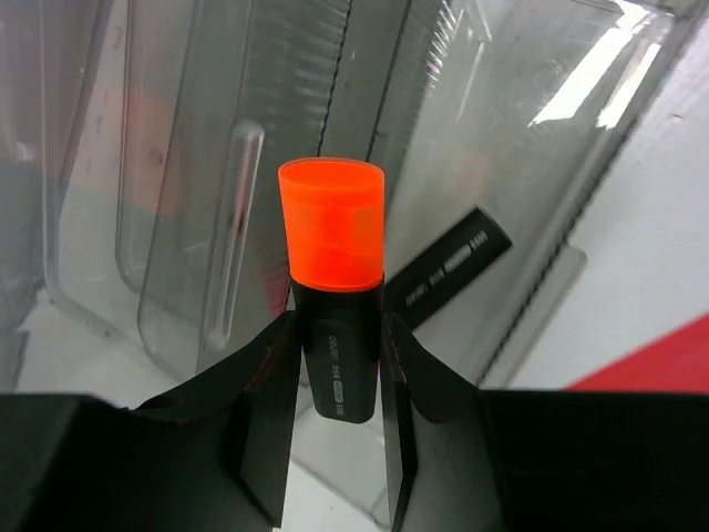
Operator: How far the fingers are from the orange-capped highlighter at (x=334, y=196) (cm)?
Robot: I'd put it at 6.0 cm.
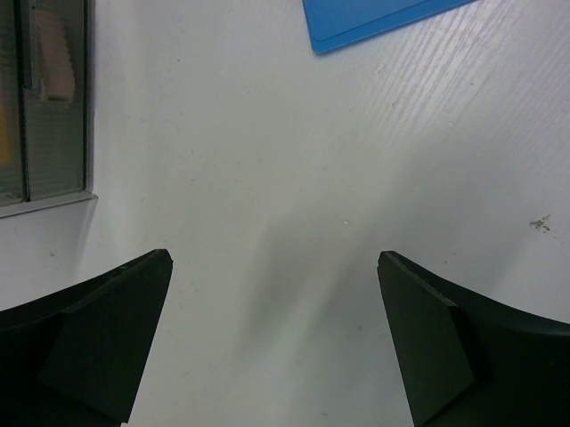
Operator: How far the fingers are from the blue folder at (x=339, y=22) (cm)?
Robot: I'd put it at 14.5 cm.
